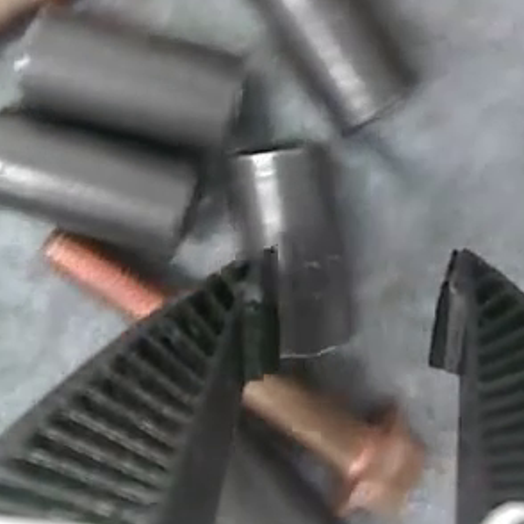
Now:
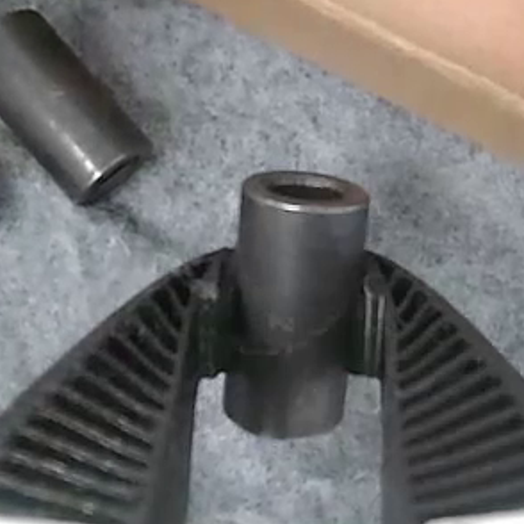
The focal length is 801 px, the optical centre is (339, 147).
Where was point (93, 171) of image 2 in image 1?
[363, 110]
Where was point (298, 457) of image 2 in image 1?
out of view
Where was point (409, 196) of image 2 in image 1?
out of view
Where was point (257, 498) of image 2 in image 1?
hidden
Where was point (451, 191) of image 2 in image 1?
out of view
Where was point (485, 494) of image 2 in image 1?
on the gripper
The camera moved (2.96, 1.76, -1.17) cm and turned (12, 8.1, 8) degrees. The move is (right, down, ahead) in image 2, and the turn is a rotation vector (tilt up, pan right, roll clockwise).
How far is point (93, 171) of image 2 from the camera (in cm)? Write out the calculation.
Match in image 1: (363, 110)
Lens distortion: small
Corrected for the turn = (363, 110) rotated by (-12, -8.1, -8) degrees = (255, 284)
Shift in x = 255 - 93 = 162 px
Pixels from centre = 255 - 339 = -84 px
Depth = (focal length × move right - pixels from centre × move ahead) / shift = (801 × 2.96 - (-84) × (-1.17)) / 162 = (2370.96 - 98.28) / 162 = 2272.68 / 162 = 14.0 cm
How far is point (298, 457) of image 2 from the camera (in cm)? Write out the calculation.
Match in image 1: out of view, so can't triangulate
Depth ≈ 15.1 cm
